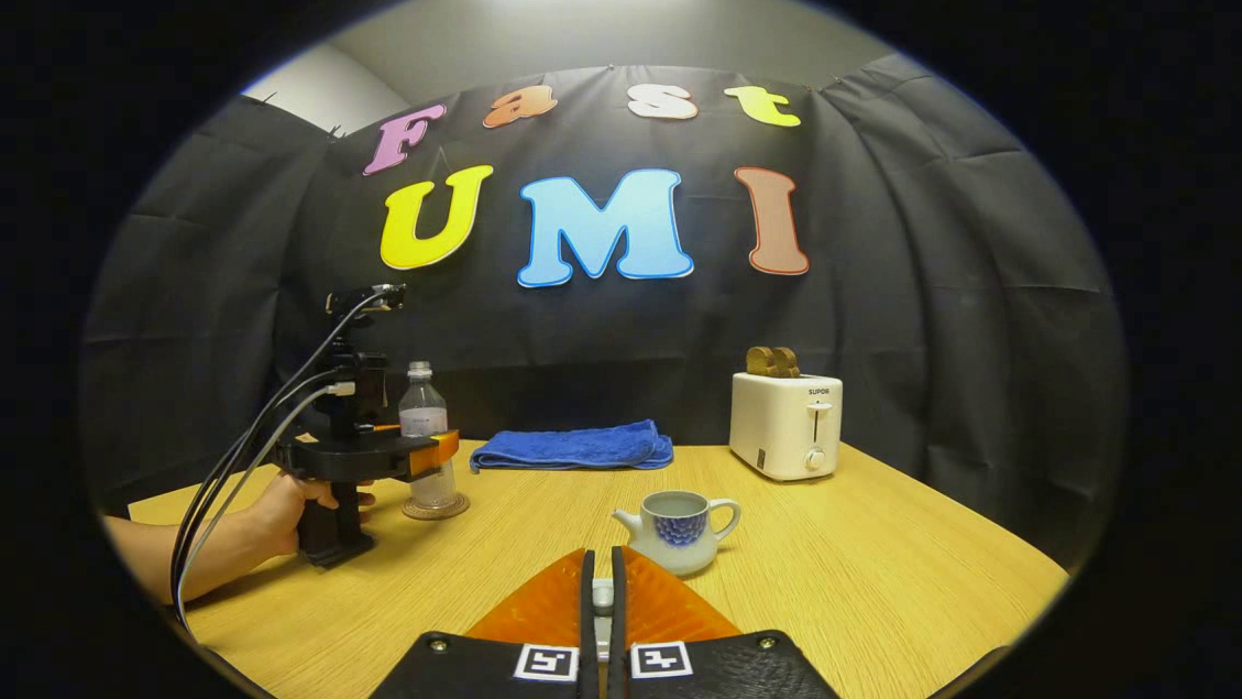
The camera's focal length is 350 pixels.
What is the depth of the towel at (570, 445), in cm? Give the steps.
Actual span ~ 33.3 cm
Endpoints: (483, 446), (671, 444)
Apparent span = sqrt((671 - 483)**2 + (446 - 444)**2) = 188 px
Distance = focal length * actual span / apparent span = 350 * 33.3 / 188 = 62.0 cm
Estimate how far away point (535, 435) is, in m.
0.675
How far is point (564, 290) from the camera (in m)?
0.661
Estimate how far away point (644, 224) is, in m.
0.628
